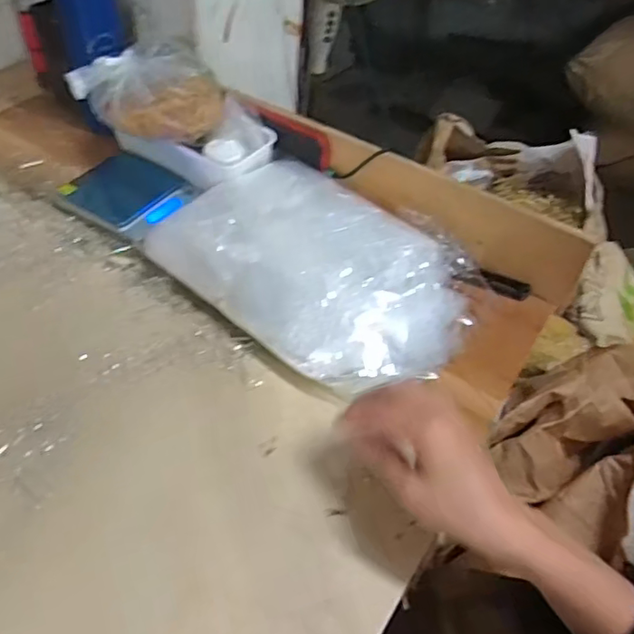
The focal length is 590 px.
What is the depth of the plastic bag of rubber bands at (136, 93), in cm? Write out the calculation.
Endpoints: (65, 78), (225, 100)
Real span ≈ 17.1 cm
Apparent span = √((225 − 65)² + (100 − 78)²) = 162 px
Depth = focal length × real span / apparent span = 590 × 17.1 / 162 = 62.3 cm
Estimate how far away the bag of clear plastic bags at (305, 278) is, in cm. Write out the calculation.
Endpoints: (182, 206), (447, 361)
Real span ≈ 30.0 cm
Apparent span = √((447 − 182)² + (361 − 206)²) = 307 px
Depth = focal length × real span / apparent span = 590 × 30.0 / 307 = 57.7 cm
